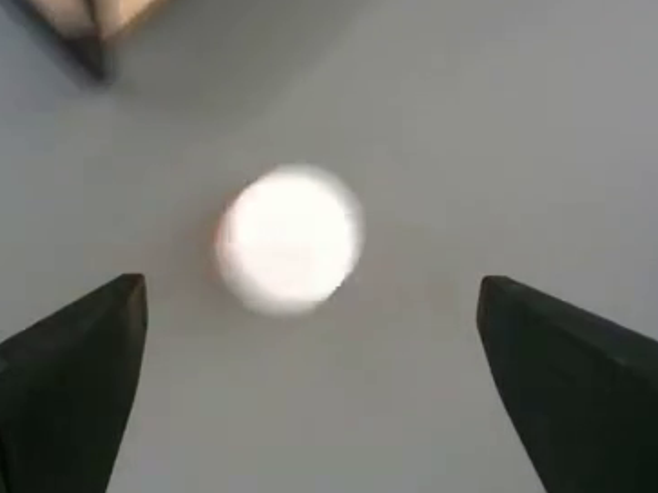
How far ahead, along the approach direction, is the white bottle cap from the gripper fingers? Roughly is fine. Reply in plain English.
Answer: 8 centimetres more.
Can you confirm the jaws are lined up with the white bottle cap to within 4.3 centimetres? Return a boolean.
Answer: true
